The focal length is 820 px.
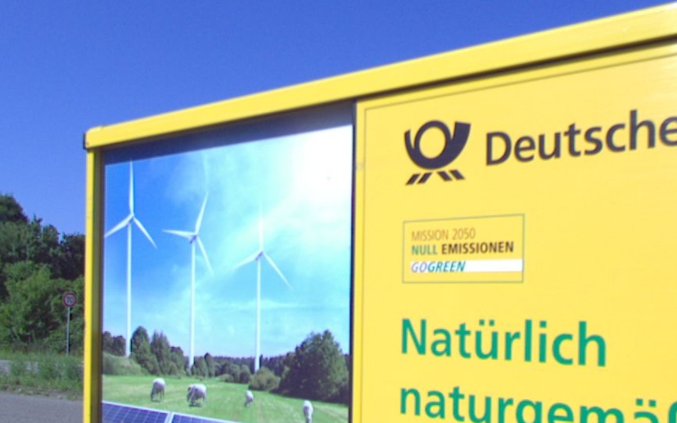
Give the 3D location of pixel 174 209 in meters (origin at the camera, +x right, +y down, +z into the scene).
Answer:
(-0.67, -0.01, 3.29)

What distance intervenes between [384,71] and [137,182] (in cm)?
135

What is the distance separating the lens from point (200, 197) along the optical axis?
320 centimetres

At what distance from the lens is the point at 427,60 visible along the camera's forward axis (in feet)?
8.26

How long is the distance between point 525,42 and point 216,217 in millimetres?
1348

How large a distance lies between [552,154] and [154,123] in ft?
5.50

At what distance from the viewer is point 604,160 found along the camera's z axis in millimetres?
2201

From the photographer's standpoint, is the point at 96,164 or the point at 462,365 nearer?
the point at 462,365

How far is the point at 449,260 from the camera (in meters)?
2.45

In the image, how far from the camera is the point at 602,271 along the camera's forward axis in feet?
7.06

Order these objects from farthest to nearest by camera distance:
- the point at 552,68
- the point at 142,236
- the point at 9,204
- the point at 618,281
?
the point at 9,204 > the point at 142,236 > the point at 552,68 > the point at 618,281

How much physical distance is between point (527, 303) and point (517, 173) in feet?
1.18

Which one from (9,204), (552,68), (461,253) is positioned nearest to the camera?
(552,68)

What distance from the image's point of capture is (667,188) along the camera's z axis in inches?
97.2

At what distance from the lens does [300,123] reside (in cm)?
292

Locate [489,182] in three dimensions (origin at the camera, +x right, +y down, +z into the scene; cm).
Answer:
(42, -7, 237)

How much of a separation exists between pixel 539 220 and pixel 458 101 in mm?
434

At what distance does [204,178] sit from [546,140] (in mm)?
1403

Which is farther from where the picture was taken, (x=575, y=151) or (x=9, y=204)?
(x=9, y=204)

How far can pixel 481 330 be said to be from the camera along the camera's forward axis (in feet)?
7.72

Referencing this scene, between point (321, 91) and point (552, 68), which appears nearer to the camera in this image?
point (552, 68)

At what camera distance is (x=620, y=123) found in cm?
218

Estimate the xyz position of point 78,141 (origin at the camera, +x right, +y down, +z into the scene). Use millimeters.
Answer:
(-1109, -288, 3452)
